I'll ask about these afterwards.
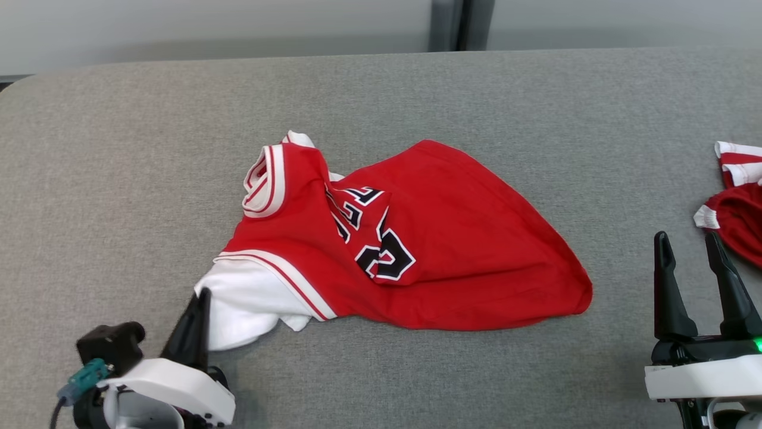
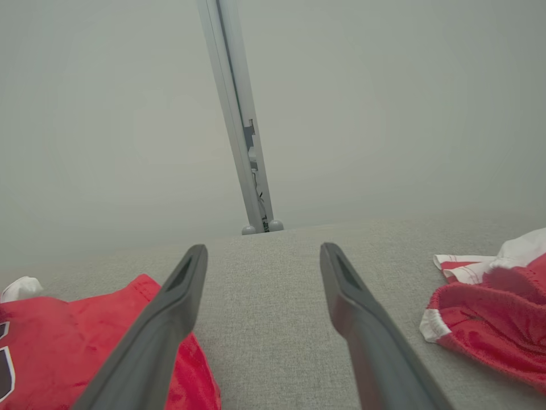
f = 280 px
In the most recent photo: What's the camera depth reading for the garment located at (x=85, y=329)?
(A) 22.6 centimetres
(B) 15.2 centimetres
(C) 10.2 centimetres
(A) 22.6 centimetres
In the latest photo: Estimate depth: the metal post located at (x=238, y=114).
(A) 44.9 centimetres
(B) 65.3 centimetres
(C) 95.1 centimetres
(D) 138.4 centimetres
(B) 65.3 centimetres
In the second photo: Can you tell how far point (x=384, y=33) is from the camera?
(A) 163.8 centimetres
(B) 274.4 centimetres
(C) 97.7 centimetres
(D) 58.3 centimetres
(D) 58.3 centimetres
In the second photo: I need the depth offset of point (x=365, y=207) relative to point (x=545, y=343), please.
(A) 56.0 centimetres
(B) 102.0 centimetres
(A) 56.0 centimetres
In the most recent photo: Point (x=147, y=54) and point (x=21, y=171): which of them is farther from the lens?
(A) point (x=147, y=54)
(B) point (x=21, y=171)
(B) point (x=21, y=171)
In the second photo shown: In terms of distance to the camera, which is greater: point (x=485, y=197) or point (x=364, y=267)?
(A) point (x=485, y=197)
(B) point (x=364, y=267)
(A) point (x=485, y=197)
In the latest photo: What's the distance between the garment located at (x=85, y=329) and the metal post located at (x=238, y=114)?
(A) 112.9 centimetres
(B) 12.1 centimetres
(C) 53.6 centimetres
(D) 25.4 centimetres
(C) 53.6 centimetres
